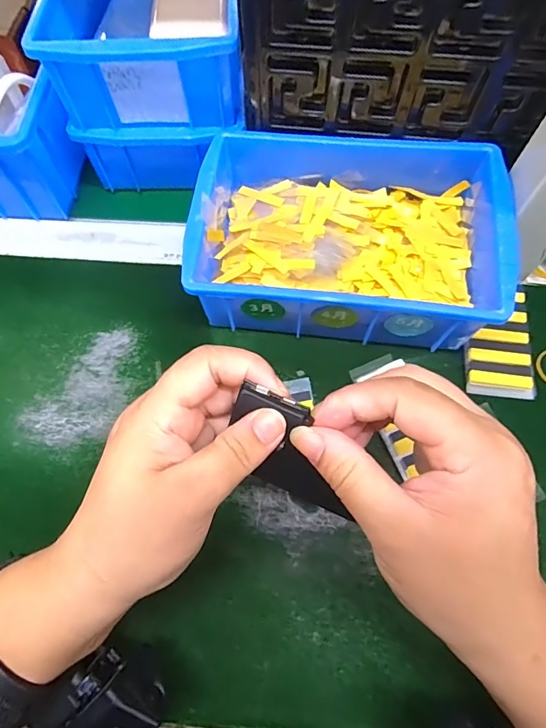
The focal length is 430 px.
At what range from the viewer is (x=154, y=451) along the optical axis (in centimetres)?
16.4

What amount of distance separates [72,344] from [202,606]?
0.200m

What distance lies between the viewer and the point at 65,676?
18.2 centimetres

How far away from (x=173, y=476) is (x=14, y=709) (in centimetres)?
11.2

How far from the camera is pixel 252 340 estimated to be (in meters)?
0.320

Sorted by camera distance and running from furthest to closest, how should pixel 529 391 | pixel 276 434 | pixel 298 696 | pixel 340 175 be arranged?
pixel 340 175, pixel 529 391, pixel 298 696, pixel 276 434

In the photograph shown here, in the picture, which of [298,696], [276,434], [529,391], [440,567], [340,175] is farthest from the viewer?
[340,175]

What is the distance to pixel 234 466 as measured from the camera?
6.66 inches

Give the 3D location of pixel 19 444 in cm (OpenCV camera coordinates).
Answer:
(-17.2, 5.4, 28.1)

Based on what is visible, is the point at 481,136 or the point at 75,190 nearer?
the point at 481,136

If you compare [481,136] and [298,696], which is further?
[481,136]

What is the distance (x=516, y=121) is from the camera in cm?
28.7

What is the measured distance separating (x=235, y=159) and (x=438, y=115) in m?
0.141

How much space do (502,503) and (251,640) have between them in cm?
16.7

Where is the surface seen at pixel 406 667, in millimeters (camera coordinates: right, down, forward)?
(72, 165, 231)

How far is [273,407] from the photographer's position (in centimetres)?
17.8

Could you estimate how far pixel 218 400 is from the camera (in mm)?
193

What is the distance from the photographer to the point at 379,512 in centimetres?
15.7

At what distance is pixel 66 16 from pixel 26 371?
255 millimetres

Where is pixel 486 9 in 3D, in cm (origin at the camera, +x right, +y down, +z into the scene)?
(10.8, -18.0, 22.6)

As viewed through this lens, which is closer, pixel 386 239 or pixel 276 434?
pixel 276 434

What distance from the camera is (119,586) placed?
6.16 inches

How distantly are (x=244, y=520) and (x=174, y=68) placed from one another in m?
0.287
